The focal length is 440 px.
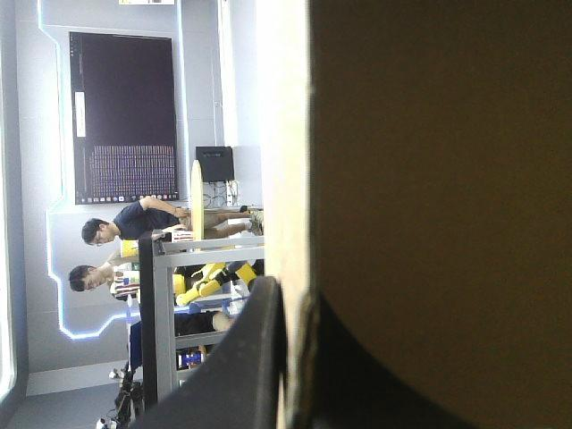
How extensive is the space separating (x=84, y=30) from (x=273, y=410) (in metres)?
4.917

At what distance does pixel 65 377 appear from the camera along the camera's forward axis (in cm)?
429.8

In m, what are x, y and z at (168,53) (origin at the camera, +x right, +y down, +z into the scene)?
(-1.132, -1.388, 4.417)

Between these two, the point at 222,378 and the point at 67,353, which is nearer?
the point at 222,378

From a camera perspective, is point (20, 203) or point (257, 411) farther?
point (20, 203)

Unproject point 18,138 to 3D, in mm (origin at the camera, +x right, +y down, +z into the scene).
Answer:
(-2457, -499, 4158)

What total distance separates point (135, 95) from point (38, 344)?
8.383ft

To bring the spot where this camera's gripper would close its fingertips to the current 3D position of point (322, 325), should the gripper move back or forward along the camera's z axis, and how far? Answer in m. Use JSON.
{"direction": "back", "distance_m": 0.032}

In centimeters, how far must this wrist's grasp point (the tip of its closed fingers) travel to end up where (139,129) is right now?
447.9

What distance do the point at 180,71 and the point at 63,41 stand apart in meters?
1.105

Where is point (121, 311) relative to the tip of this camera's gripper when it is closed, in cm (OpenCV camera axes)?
(-157.7, 114.0, 425.2)

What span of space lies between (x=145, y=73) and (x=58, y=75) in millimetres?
789

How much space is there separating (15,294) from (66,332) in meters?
0.578

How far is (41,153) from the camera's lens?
420.1 cm

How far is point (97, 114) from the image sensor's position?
4254 mm

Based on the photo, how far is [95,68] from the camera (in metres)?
4.270

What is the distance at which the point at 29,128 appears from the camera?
13.726ft

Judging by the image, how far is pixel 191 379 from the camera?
7.2 centimetres

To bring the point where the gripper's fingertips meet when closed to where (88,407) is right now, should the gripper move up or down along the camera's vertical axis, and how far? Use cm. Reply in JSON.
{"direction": "down", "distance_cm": 191.5}

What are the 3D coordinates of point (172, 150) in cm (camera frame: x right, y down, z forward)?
(-108.4, -41.6, 438.5)

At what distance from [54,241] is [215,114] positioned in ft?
6.442

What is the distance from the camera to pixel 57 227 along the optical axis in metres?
4.223

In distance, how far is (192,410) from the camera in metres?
0.062

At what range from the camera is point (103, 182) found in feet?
14.008
